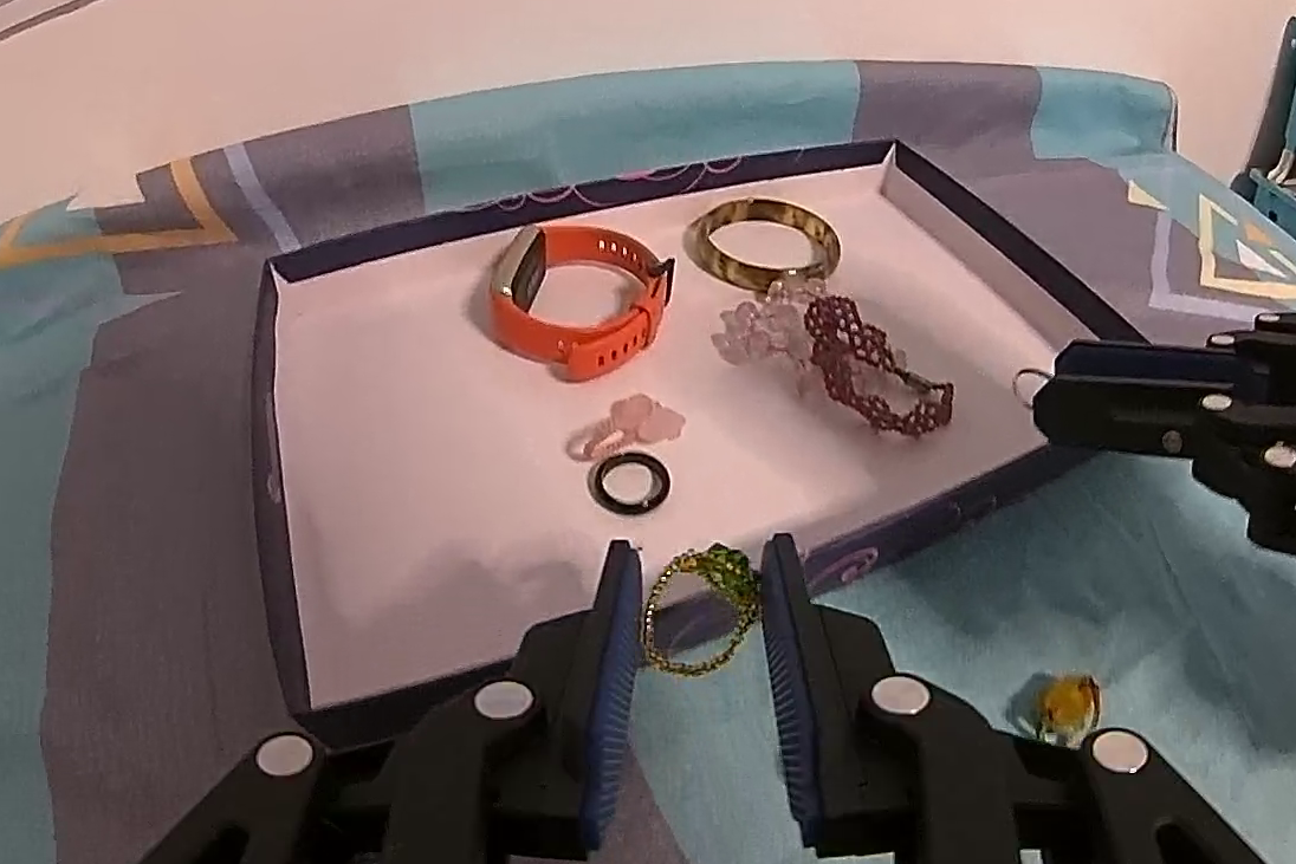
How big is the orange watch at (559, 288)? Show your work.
Physical size ~ 6.3 cm
Opposite edges: (498, 260), (655, 334)
Size in the image = sqrt((655 - 498)**2 + (334 - 260)**2) = 174 px
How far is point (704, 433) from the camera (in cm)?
23.3
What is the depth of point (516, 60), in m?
0.332
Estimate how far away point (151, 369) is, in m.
0.231
